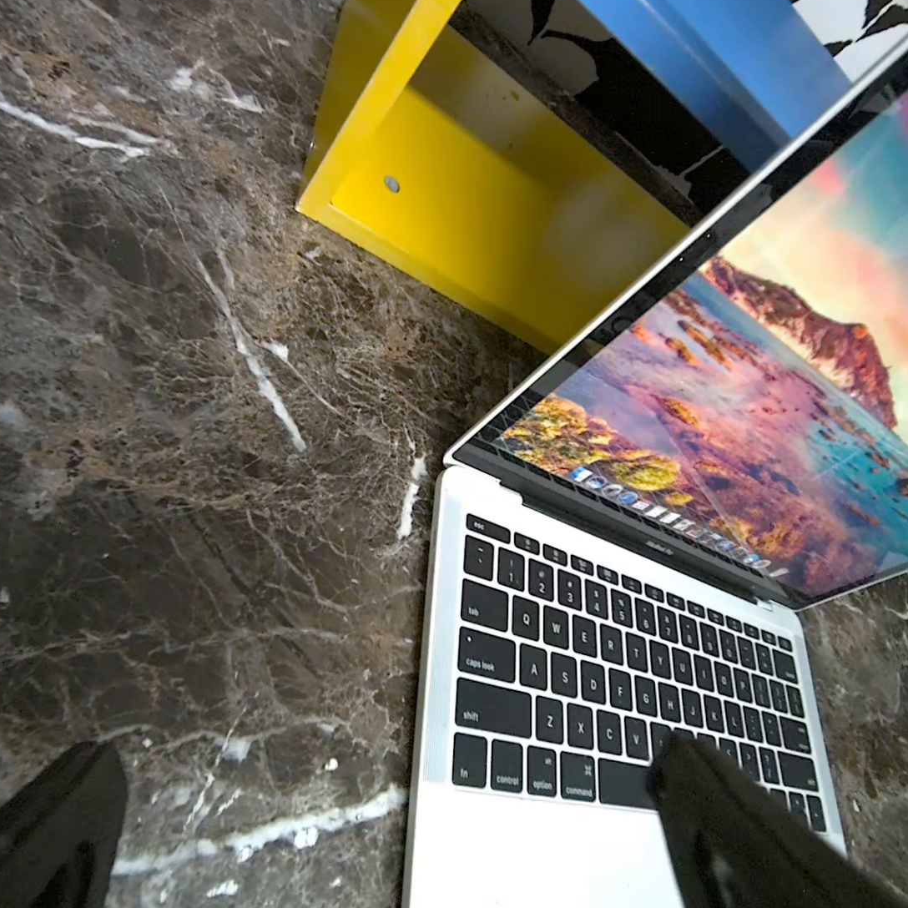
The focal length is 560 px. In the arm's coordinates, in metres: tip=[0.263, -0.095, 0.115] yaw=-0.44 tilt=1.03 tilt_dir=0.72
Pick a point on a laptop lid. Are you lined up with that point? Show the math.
Laptop lid: at (895, 365)
Where the gripper would land if lowered straight down: (206, 748)
Offset right in the image ≈ 0.200 m
Offset up in the image ≈ 0.120 m
Image right, in the arm's axes = (cos(yaw), sin(yaw)) = (cos(-0.44), sin(-0.44)) = (0.905, -0.426)
Image up, in the arm's axes = (-sin(yaw), cos(yaw)) = (0.426, 0.905)
Move = offset right · image right + offset up · image up = 0.200 · (0.905, -0.426) + 0.120 · (0.426, 0.905) = (0.232, 0.023) m
Goal = tip + move = (0.263, -0.095) + (0.232, 0.023) = (0.495, -0.072) m
Length of the move = √(0.232² + 0.023²) = 0.233 m
Lined up (within 0.02 m)? 0.233 ≥ 0.02, so no
